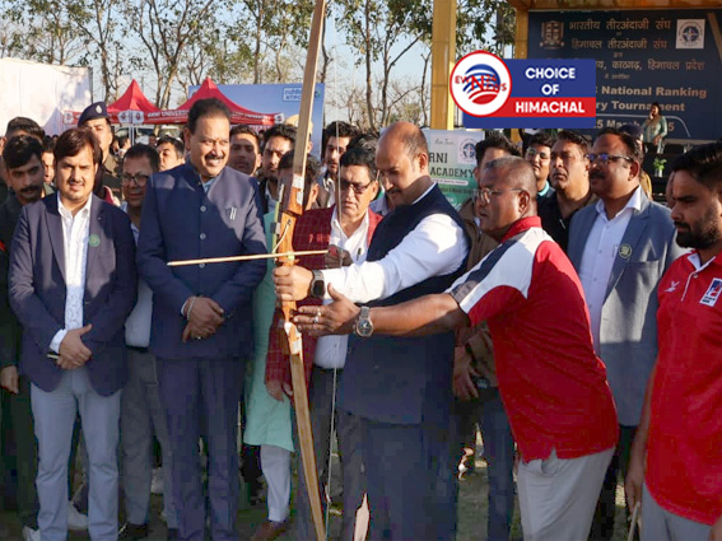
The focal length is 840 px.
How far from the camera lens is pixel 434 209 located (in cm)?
291

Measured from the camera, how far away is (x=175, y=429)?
150 inches

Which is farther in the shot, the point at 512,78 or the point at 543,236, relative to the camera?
the point at 512,78

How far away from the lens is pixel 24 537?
4094 mm

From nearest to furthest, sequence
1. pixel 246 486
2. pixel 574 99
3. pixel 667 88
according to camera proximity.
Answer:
pixel 246 486 → pixel 574 99 → pixel 667 88

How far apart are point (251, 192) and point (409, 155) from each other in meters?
1.21

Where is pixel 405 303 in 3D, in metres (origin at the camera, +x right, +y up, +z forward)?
(0.13, -0.10, 2.48)

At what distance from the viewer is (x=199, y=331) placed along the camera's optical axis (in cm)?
366

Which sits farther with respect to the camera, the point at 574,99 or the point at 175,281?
the point at 574,99

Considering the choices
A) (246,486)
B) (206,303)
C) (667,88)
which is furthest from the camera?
(667,88)

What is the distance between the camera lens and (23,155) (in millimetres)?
4090

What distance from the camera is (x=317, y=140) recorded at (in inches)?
241

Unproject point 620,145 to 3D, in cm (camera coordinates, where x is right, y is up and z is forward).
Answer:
(116, 56, 377)

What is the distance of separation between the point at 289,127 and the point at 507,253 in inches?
122

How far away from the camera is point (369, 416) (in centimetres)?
292

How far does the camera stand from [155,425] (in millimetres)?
4129

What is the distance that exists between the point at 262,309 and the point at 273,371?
0.38 m

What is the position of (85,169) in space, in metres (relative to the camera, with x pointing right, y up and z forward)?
(-1.26, 0.46, 3.81)

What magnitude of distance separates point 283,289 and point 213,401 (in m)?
1.52

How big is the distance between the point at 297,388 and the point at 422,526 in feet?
2.13

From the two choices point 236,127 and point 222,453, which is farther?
point 236,127

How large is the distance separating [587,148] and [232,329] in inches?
78.8

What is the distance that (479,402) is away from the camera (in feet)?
12.7
